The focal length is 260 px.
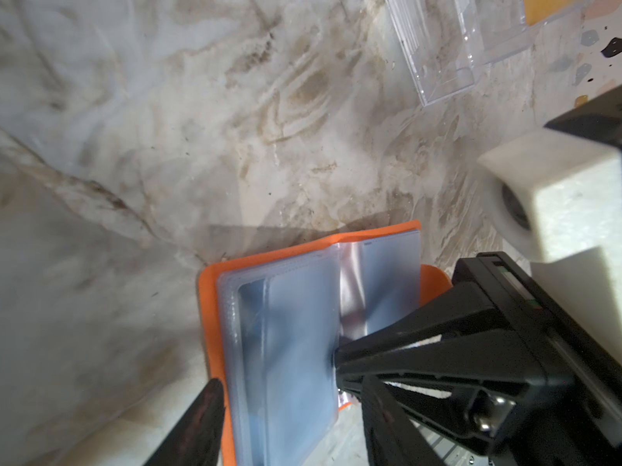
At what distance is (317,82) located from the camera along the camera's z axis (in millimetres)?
134

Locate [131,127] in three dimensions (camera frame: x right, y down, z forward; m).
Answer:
(-0.060, -0.033, 0.084)

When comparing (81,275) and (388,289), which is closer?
(81,275)

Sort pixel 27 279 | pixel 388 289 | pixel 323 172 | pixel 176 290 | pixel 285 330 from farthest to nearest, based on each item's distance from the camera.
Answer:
pixel 388 289
pixel 323 172
pixel 285 330
pixel 176 290
pixel 27 279

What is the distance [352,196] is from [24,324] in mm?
146

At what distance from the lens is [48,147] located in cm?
7.1

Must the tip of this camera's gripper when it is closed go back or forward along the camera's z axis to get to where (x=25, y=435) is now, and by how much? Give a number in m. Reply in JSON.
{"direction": "back", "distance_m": 0.022}

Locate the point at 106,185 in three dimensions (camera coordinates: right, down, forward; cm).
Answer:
(-6.6, -1.4, 8.0)

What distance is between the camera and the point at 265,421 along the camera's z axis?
11.4 cm

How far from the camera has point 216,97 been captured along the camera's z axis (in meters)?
0.102

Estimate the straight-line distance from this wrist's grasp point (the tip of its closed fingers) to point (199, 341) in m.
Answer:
0.042

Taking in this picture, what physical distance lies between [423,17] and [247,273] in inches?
7.98

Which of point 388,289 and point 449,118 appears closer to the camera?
point 388,289

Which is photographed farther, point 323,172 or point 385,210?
point 385,210

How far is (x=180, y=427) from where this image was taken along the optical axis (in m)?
0.066

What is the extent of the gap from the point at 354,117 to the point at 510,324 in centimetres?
12.1

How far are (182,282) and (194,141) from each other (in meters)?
0.050

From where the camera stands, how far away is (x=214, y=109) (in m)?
0.101

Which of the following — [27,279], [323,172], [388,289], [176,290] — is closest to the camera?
[27,279]

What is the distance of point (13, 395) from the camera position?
0.068 meters

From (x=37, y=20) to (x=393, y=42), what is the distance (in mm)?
171

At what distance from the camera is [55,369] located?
0.242 feet

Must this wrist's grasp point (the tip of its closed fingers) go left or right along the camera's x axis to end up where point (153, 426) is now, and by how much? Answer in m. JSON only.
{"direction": "left", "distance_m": 0.053}

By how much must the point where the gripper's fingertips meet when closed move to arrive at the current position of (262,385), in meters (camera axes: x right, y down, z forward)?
(-0.014, 0.008, 0.021)

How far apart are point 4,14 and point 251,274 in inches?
3.83

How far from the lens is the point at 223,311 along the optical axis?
102 mm

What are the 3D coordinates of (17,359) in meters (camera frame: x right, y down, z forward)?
(-0.085, 0.034, 0.068)
